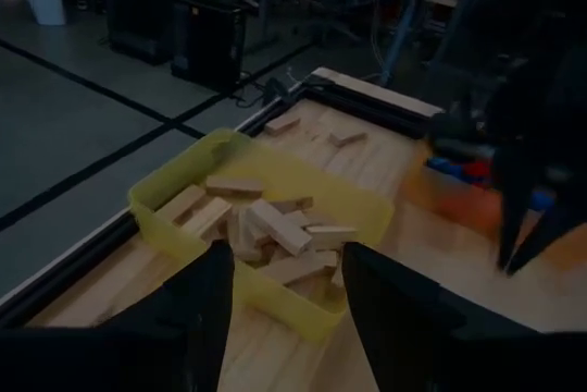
Query: How far must the end effector move forward until its tips are level with the tan wooden blocks located at column 270, row 230, in mm?
Result: 247mm or so.
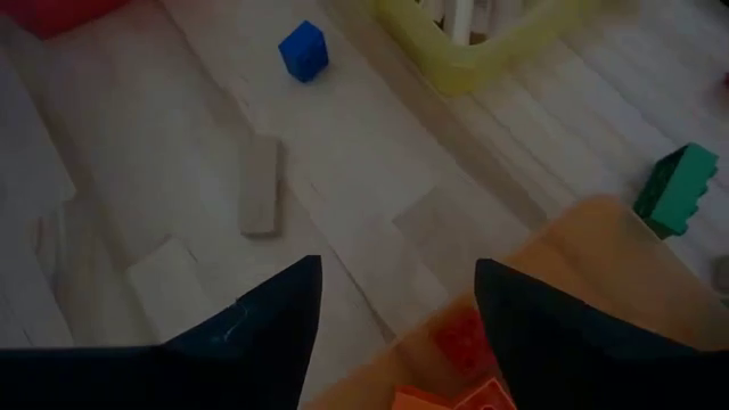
Query: How far must the end effector move forward until its tips are level with the orange tray located at column 592, row 246, in mm?
Result: 138mm or so.
